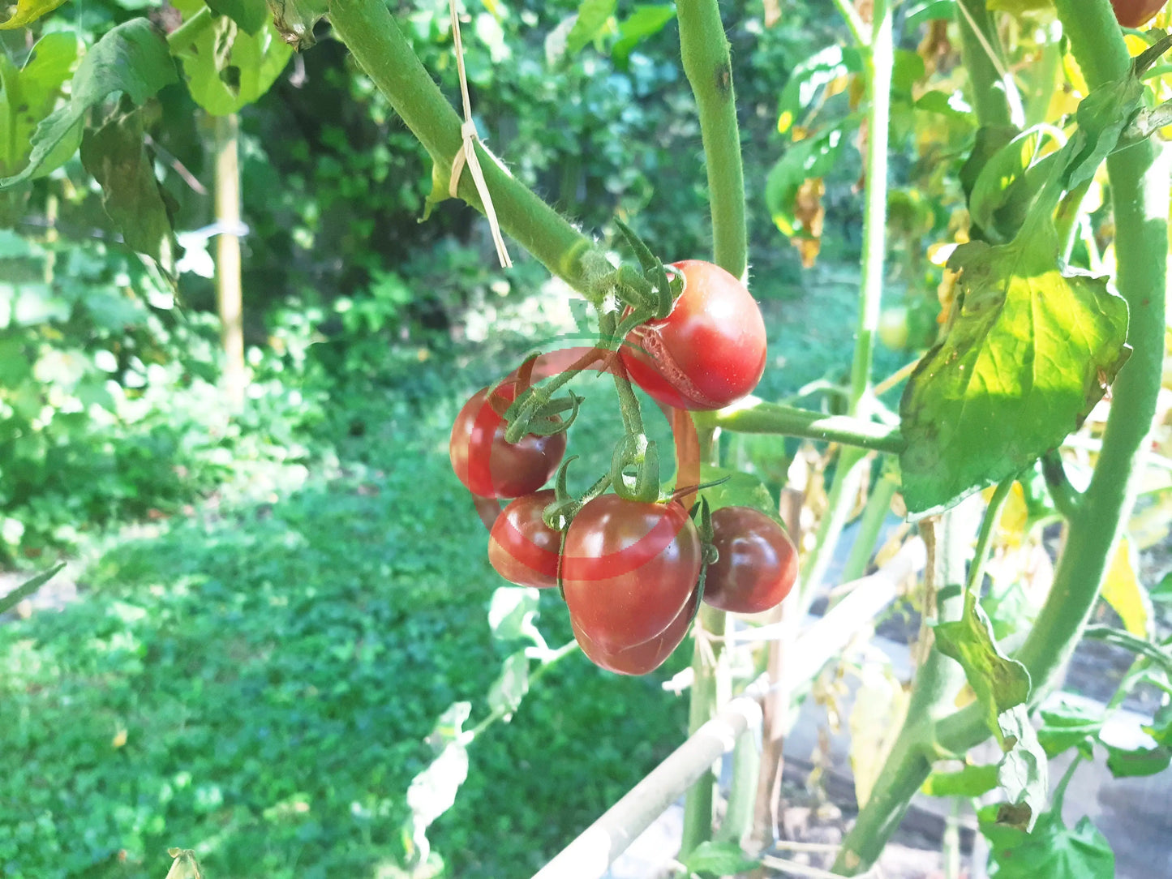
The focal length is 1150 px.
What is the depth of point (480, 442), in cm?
27.1
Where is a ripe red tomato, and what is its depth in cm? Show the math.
Position in the image: (628, 570)
Edges: (598, 647), (654, 504)
Apparent span = √((654 - 598)² + (647 - 504)²) = 154 px
Physical span ≈ 3.4 cm
Depth = focal length × physical span / apparent span = 1150 × 3.4 / 154 = 25.4 cm
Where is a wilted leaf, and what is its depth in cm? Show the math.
Position in the image: (1006, 370)
Edges: (914, 515), (1071, 271)
Apparent span = √((1071 - 914)² + (515 - 271)²) = 290 px
Physical span ≈ 7.2 cm
Depth = focal length × physical span / apparent span = 1150 × 7.2 / 290 = 28.6 cm
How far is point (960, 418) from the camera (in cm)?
28.7
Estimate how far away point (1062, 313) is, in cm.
28.1
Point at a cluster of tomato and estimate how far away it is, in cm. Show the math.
Position in the image: (614, 531)
Edges: (586, 654), (709, 263)
Apparent span = √((709 - 586)² + (654 - 263)²) = 410 px
Physical span ≈ 9.2 cm
Depth = focal length × physical span / apparent span = 1150 × 9.2 / 410 = 25.8 cm
